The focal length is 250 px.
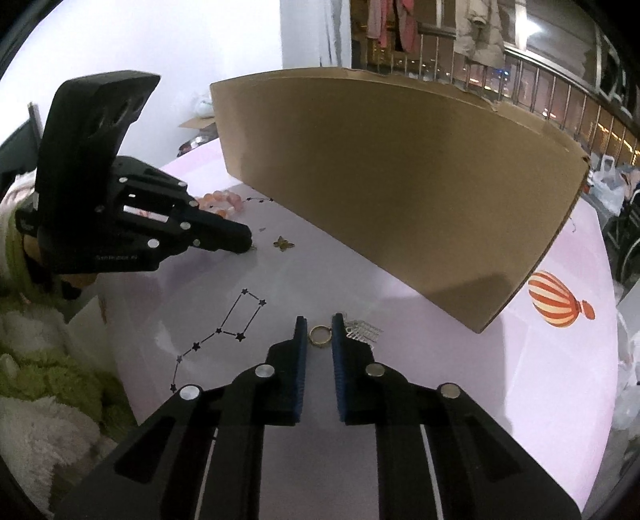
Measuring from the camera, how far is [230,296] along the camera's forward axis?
0.495ft

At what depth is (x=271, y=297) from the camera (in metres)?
0.149

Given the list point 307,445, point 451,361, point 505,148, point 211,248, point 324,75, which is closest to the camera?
point 505,148

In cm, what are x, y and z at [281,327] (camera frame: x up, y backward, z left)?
(-3.5, -13.5, 2.0)

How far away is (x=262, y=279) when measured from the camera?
0.159m

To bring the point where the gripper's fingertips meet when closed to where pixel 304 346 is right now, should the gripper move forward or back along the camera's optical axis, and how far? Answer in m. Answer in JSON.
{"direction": "back", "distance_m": 0.025}

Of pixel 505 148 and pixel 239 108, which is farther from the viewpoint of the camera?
pixel 239 108

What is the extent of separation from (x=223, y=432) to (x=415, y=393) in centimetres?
5.8

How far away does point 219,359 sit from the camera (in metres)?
0.122

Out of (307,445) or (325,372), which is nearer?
(307,445)

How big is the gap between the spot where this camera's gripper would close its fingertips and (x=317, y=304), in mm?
21

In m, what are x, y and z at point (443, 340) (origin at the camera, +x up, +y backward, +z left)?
(-0.043, -0.123, -0.073)

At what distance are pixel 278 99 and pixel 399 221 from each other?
10.9 cm

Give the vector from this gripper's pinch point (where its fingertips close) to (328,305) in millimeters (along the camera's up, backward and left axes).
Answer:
(13, -15, -6)

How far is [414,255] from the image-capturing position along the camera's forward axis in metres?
0.131

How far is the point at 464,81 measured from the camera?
4.457ft

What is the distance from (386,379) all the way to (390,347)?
0.052 meters

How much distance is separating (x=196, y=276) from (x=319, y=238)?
0.316ft

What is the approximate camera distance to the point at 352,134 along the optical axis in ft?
0.367

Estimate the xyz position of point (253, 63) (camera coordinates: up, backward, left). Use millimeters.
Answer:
(1180, -1038, 374)

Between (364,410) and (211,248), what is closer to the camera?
(364,410)

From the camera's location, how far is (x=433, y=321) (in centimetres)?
13.2

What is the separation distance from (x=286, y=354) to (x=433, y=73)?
97.41 inches

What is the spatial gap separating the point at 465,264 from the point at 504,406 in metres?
0.086

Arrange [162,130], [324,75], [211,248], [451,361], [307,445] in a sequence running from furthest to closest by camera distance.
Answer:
1. [162,130]
2. [324,75]
3. [211,248]
4. [451,361]
5. [307,445]

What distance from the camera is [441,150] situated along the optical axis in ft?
0.271

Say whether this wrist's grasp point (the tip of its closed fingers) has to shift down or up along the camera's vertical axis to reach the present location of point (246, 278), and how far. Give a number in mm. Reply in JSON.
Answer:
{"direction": "up", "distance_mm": 28}
